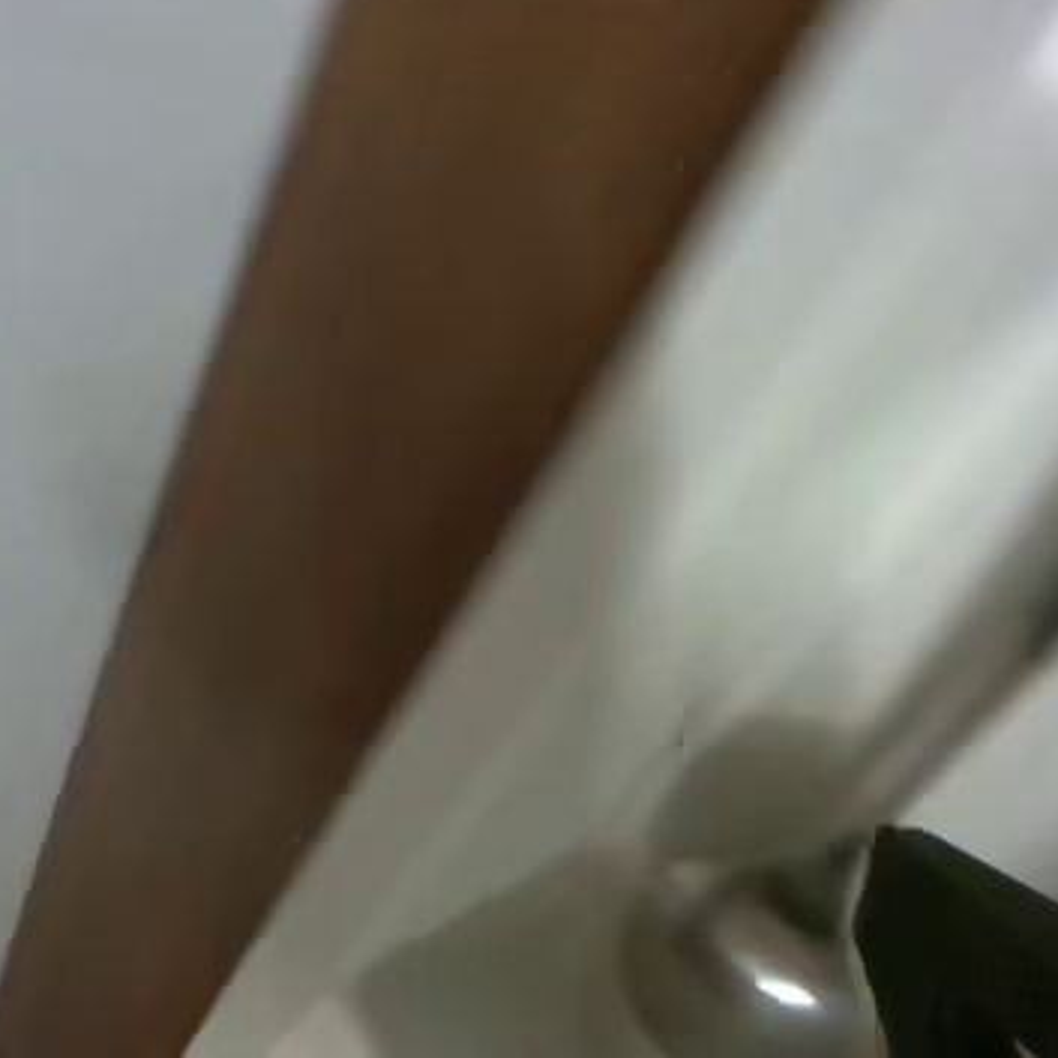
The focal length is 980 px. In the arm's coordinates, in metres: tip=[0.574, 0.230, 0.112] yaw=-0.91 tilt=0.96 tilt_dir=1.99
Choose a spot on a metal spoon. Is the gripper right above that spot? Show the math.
Metal spoon: pixel (738, 948)
Going straight down, the gripper lands at: (912, 652)
Gap right in the picture ≈ -0.017 m
Gap up in the picture ≈ -0.059 m
Picture right, in the arm's axes = (cos(yaw), sin(yaw)) = (cos(-0.91), sin(-0.91)) = (0.614, -0.790)
Picture up, in the arm's axes = (-sin(yaw), cos(yaw)) = (0.790, 0.614)
Move = gap right × picture right + gap up × picture up = -0.017 × (0.614, -0.790) + (-0.059) × (0.790, 0.614) = (-0.057, -0.023) m
Target = tip + move = (0.574, 0.230) + (-0.057, -0.023) = (0.517, 0.207) m
Length of the move = √((-0.057)² + (-0.023)²) = 0.061 m
Lined up (within 0.02 m)? 0.061 ≥ 0.02, so no
